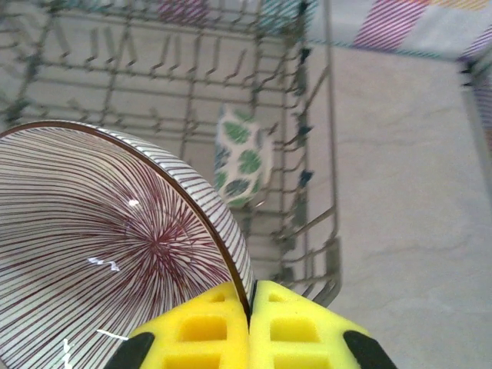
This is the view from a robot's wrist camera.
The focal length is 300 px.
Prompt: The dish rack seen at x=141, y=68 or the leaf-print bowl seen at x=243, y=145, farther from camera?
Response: dish rack

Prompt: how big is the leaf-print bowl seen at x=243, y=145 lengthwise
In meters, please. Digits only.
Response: 0.095

